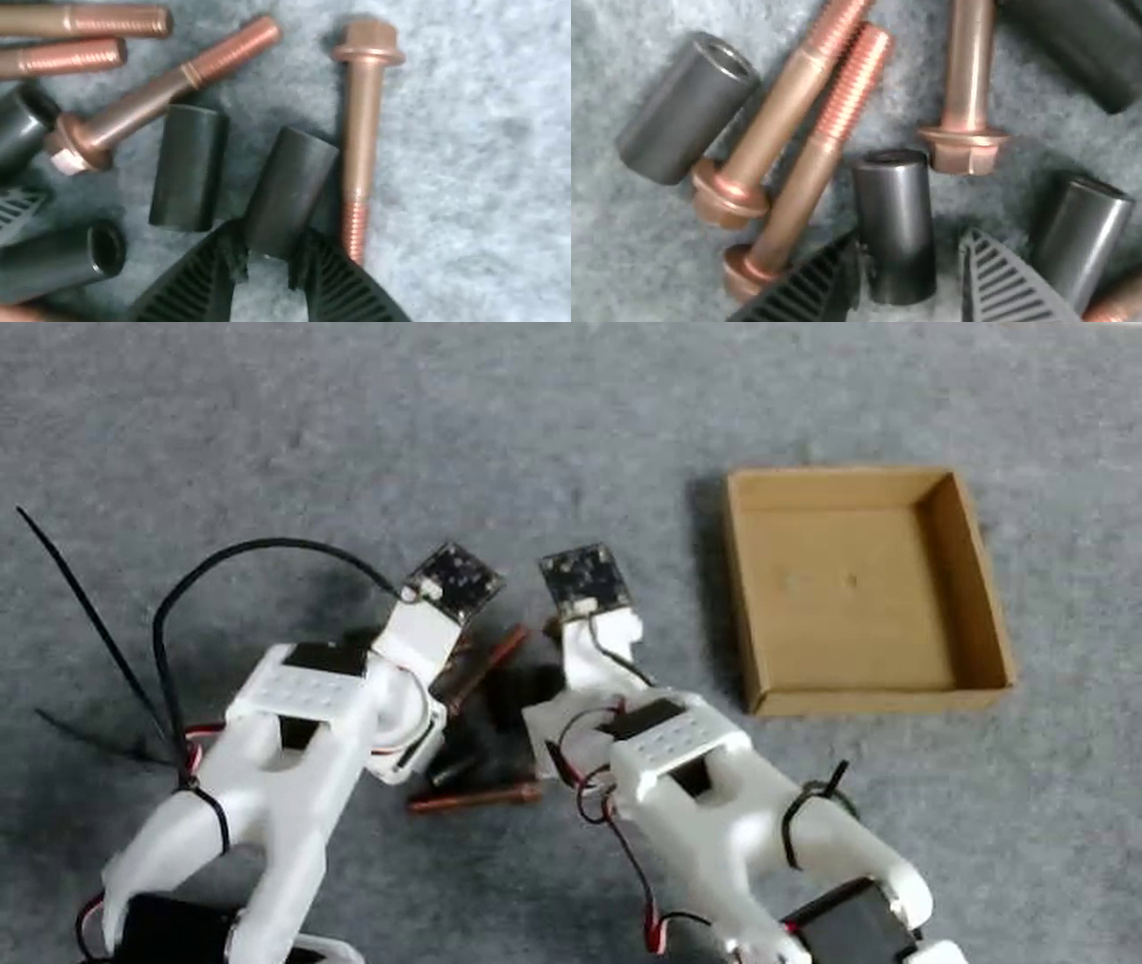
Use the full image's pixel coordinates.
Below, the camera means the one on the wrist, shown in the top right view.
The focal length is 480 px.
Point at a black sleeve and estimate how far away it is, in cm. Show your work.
Location: (894, 222)
Opposite edges: (887, 150), (905, 306)
Size in pixels = √((905 − 887)² + (306 − 150)²) = 157 px
Real size ≈ 3.9 cm
Distance = focal length × real size / size in pixels = 480 × 3.9 / 157 = 11.9 cm
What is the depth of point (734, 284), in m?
0.129
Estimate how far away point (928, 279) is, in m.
0.121
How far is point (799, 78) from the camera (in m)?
0.115
